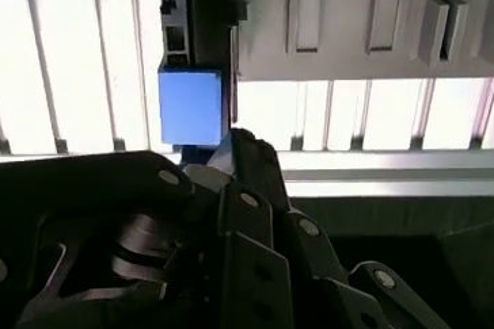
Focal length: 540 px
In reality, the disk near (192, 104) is 2.1cm wide.
